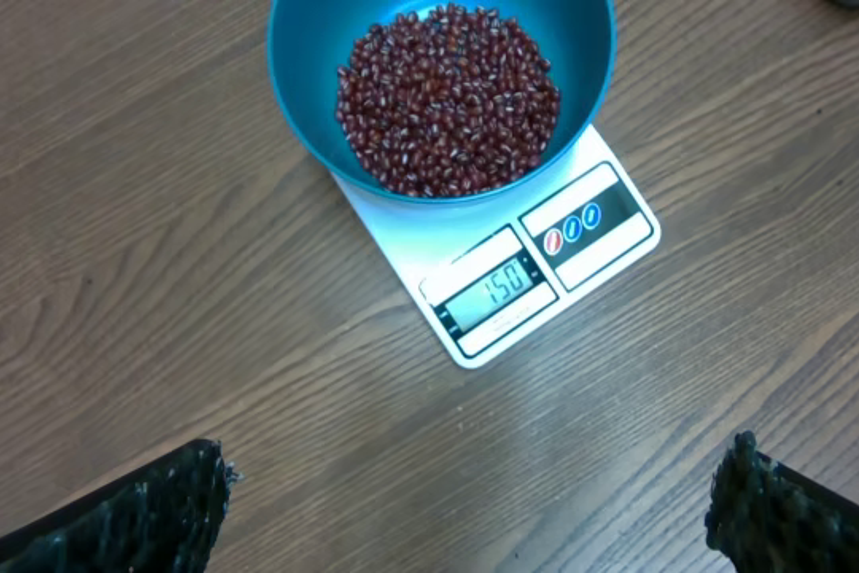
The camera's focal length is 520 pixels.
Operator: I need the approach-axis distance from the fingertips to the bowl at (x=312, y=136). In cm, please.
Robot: 19.5 centimeters
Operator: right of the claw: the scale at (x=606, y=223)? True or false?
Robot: true
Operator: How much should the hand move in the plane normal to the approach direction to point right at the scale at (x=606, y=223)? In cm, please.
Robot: right 7.8 centimeters; down 3.2 centimeters
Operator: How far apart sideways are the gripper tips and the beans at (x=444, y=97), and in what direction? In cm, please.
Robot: left 2.0 centimeters
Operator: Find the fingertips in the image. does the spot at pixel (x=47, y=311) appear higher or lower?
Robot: higher
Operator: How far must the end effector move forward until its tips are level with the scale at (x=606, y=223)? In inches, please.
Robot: 9.2 inches
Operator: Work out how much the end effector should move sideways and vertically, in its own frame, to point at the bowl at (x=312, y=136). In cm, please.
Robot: left 8.4 centimeters; up 2.7 centimeters
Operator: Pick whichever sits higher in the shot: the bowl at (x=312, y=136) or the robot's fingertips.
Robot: the bowl at (x=312, y=136)
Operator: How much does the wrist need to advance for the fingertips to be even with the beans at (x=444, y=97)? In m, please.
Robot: 0.237 meters
